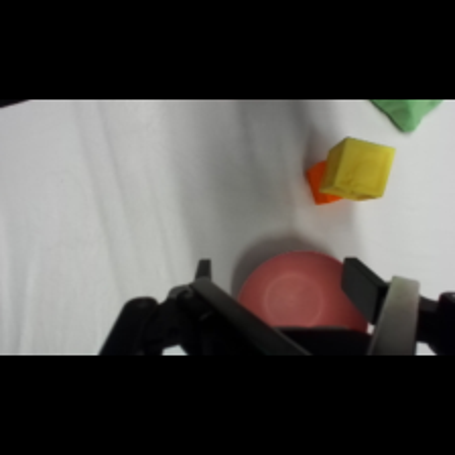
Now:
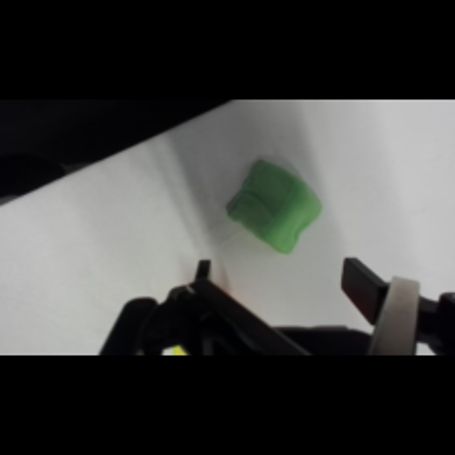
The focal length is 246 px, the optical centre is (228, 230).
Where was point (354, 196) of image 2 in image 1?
out of view
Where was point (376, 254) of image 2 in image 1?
out of view
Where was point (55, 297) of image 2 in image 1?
[195, 147]
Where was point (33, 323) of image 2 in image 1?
[169, 169]
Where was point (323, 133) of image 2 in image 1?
out of view
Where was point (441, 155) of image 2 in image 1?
out of view
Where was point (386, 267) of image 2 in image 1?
out of view
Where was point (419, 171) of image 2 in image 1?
out of view
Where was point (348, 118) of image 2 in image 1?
out of view
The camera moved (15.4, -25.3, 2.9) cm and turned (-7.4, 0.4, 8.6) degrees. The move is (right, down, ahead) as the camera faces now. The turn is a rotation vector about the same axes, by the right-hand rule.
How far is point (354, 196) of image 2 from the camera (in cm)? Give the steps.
Match in image 1: out of view, so can't triangulate
Estimated depth ≈ 30.3 cm
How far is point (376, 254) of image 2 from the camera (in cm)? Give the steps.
Match in image 1: out of view, so can't triangulate
Estimated depth ≈ 31.6 cm
